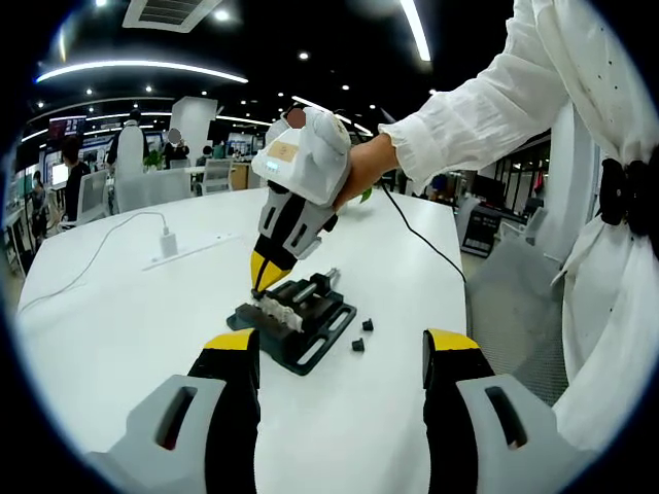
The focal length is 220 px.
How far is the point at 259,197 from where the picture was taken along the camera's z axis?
108.9cm

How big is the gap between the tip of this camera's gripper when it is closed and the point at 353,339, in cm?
18.3

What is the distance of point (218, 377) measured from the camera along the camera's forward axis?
61 mm

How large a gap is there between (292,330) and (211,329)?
127 millimetres

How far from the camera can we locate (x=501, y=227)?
193.4 centimetres

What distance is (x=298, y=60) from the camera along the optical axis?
10.122 feet

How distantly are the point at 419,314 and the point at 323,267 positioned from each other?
0.23 m

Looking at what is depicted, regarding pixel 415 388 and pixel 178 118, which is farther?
pixel 178 118

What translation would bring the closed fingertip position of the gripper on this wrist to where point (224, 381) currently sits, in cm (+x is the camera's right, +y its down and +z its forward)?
(-4.5, -0.6, -5.6)

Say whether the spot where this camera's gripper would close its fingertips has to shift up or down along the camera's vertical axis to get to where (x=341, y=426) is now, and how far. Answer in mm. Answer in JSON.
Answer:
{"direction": "down", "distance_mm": 123}

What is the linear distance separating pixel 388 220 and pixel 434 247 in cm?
34.0

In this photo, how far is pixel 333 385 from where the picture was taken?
0.665 feet

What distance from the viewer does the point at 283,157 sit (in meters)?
0.15

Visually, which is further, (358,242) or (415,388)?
(358,242)

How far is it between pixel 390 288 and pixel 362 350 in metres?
0.18

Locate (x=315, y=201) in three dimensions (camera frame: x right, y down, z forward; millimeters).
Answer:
(-20, -34, 187)

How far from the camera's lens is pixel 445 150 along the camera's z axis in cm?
21.1

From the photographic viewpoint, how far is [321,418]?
0.16 meters

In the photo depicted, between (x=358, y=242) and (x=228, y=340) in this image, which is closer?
(x=228, y=340)

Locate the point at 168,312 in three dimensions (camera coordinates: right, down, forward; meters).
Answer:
(-0.260, 0.111, 0.243)

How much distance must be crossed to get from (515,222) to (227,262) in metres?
3.02

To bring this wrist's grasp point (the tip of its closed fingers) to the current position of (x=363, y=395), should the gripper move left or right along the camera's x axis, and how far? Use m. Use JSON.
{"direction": "right", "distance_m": 0.024}

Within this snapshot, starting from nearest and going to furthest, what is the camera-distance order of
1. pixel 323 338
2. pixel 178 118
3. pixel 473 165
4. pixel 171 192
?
pixel 473 165 < pixel 323 338 < pixel 171 192 < pixel 178 118

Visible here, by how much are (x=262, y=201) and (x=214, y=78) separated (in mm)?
4908

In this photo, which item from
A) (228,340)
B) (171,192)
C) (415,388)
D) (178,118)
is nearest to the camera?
(228,340)

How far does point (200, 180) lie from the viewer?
3.01 metres

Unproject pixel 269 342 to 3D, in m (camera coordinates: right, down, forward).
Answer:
(-0.078, 0.115, 0.217)
